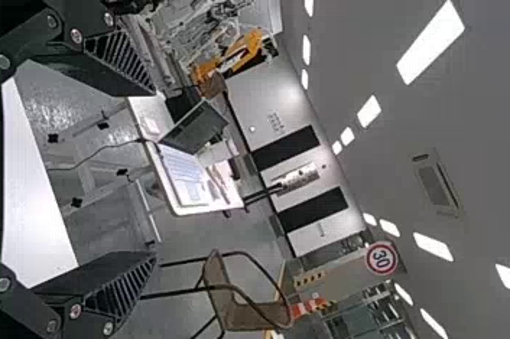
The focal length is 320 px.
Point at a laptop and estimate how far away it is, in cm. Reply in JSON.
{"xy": [202, 124], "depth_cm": 124.3}
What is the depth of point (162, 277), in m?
2.145
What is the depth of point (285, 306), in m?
1.993
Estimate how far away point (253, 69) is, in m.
8.605
